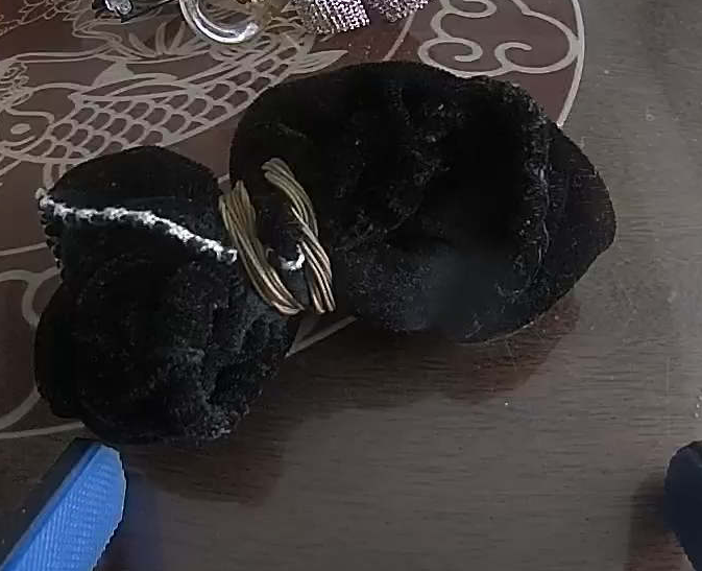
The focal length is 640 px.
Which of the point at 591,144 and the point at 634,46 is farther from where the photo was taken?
the point at 634,46

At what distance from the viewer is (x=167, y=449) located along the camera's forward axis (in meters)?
0.120

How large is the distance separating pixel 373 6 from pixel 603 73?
0.074m

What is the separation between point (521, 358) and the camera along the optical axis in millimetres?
126

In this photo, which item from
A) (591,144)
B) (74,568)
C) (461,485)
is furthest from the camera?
(591,144)

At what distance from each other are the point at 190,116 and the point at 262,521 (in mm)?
112

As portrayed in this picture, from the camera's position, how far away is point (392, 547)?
0.353 feet

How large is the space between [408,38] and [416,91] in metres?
0.092

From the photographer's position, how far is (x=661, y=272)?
0.445 ft

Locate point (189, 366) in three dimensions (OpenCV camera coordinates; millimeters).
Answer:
(-24, 12, 93)

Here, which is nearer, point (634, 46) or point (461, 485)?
point (461, 485)

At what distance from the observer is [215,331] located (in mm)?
100

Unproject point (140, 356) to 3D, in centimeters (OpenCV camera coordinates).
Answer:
(-3.2, 1.1, 9.4)

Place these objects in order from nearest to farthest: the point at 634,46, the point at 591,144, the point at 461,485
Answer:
the point at 461,485 → the point at 591,144 → the point at 634,46

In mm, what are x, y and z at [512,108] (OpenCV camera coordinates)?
(27, -30, 104)

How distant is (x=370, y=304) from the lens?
0.349 feet

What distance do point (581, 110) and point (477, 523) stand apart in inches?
4.58

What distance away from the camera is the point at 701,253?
5.44 inches

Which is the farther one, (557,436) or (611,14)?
(611,14)

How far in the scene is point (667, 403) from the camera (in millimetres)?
118

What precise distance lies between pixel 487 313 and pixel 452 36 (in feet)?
0.370

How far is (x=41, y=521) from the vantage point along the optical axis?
8.4 cm

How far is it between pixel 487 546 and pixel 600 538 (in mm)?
21
